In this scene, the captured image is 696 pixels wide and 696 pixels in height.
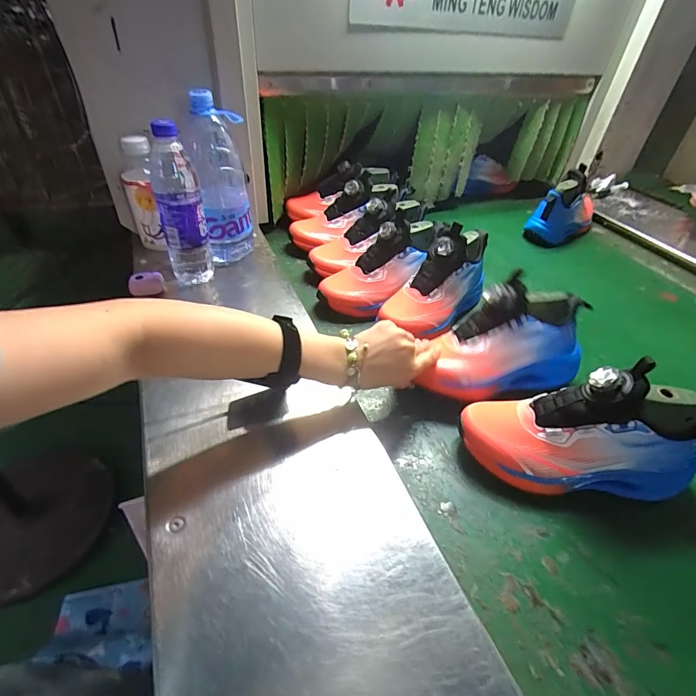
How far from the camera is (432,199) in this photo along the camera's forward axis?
95.3 cm

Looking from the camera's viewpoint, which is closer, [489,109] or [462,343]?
[462,343]

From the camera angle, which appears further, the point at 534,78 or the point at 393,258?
the point at 534,78

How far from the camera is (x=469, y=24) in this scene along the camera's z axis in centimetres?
71.5

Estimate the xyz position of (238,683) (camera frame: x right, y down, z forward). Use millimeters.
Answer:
(-77, 236, 279)

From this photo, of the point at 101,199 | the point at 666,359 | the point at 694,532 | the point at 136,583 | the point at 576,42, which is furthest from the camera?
the point at 101,199

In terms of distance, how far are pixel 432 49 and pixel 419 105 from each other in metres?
0.10

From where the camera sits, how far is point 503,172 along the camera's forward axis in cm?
105.3

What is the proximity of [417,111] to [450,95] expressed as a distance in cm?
8.3

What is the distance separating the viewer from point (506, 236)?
0.88 metres

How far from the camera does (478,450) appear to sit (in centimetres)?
43.7

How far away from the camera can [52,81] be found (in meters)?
1.68

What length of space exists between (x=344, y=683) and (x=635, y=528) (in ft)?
1.06

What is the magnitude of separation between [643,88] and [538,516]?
1.12 meters

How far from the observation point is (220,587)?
1.060ft

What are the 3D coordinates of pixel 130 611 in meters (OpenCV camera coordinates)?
(-0.505, 0.609, 0.917)

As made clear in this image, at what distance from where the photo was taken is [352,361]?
428mm

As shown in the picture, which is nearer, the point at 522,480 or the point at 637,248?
the point at 522,480

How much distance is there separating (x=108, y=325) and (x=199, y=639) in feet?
0.81

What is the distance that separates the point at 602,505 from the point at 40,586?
1.20 meters

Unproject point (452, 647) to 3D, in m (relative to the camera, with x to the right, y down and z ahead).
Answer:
(0.079, 0.226, 0.299)

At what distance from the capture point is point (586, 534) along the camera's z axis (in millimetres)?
398

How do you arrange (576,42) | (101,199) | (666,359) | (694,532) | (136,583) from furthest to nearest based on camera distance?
(101,199), (136,583), (576,42), (666,359), (694,532)
